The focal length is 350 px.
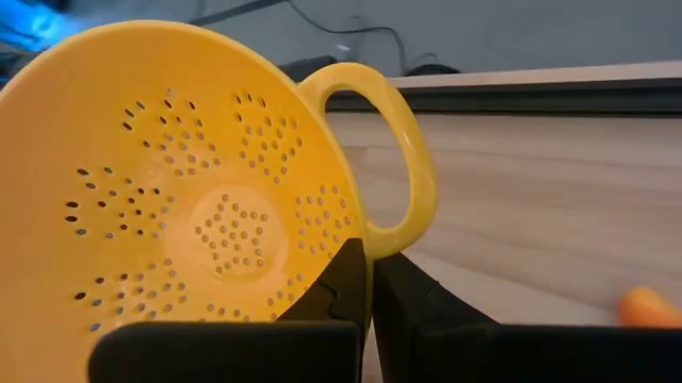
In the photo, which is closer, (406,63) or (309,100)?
(309,100)

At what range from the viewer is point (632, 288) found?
0.22m

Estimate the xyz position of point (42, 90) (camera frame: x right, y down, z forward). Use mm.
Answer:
(-96, -34, 111)

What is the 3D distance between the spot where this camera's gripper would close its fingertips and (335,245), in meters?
0.02

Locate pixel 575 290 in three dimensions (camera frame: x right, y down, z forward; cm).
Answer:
(16.5, 6.7, 23.7)

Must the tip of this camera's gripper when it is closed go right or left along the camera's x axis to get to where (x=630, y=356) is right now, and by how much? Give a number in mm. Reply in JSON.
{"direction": "right", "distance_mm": 18}

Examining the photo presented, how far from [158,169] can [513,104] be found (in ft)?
0.86

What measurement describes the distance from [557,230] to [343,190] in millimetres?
218

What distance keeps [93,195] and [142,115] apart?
39 millimetres

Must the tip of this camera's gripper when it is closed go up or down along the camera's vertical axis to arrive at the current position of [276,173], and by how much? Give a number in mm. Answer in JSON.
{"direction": "up", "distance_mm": 26}

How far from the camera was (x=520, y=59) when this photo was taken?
1135mm

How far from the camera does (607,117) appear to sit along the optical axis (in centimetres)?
24.8

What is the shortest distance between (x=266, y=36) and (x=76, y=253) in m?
2.19

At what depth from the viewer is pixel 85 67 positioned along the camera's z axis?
0.364ft

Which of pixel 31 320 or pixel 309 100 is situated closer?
pixel 309 100

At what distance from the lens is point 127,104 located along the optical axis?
0.411 ft

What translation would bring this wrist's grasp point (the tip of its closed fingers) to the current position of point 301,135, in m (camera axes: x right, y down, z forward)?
(-0.023, -0.039, 0.010)

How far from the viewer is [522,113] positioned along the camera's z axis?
0.928 feet

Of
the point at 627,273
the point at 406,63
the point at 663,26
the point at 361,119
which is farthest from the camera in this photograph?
the point at 406,63

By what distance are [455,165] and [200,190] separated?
0.760 feet

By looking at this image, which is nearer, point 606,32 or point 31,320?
point 31,320

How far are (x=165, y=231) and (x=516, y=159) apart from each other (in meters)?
0.26

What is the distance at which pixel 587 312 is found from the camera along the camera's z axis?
0.759 feet

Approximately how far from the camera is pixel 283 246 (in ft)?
0.46

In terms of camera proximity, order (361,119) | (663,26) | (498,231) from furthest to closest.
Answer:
(663,26), (361,119), (498,231)

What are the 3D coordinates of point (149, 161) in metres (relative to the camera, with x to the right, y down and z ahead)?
(-0.077, -0.013, 0.141)

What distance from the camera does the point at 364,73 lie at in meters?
0.10
